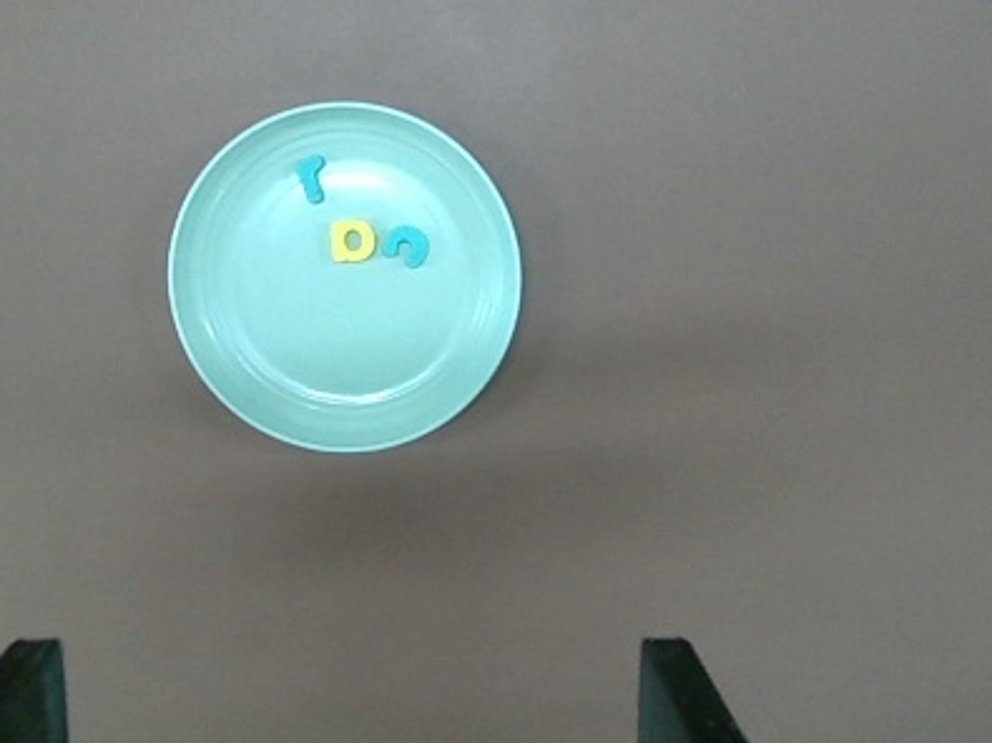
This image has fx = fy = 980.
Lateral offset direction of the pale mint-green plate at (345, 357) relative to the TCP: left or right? left
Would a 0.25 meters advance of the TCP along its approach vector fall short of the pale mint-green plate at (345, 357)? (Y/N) Y
